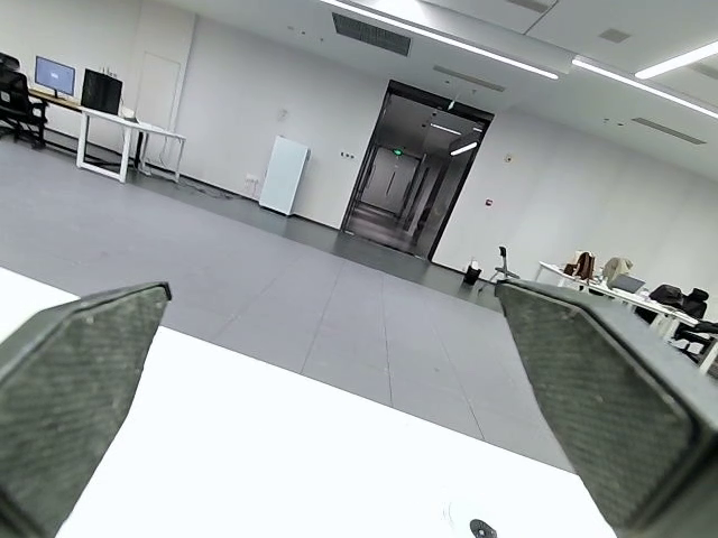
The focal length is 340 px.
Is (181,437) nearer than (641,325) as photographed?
No

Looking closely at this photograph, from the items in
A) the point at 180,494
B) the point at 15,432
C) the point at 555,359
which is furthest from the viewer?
the point at 180,494

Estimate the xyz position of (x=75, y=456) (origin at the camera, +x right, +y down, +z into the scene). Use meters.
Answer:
(-0.050, 0.033, 0.062)

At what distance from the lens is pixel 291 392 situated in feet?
1.42

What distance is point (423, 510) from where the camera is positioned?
1.109 ft

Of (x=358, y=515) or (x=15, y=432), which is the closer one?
(x=15, y=432)

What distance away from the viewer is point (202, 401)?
374 millimetres

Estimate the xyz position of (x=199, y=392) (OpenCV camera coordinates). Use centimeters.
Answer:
(-17.1, 12.9, 38.4)

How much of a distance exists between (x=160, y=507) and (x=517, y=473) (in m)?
0.40

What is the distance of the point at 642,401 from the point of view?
53 mm

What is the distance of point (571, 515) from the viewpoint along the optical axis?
0.40 metres

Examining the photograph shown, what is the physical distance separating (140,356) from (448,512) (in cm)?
37.1

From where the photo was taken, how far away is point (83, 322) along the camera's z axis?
6.5 centimetres

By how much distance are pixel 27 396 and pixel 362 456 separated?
37.5cm

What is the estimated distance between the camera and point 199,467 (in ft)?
0.99

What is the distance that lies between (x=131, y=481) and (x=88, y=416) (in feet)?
0.91

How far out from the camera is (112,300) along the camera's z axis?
74mm

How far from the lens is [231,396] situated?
15.55 inches

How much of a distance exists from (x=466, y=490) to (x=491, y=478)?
5.0 centimetres

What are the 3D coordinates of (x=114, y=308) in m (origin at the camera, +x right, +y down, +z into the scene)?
(-0.051, 0.007, 0.074)

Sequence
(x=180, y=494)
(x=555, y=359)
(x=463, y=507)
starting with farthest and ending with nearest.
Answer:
(x=463, y=507), (x=180, y=494), (x=555, y=359)

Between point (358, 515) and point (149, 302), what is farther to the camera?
point (358, 515)

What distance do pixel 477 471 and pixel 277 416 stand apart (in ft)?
0.82
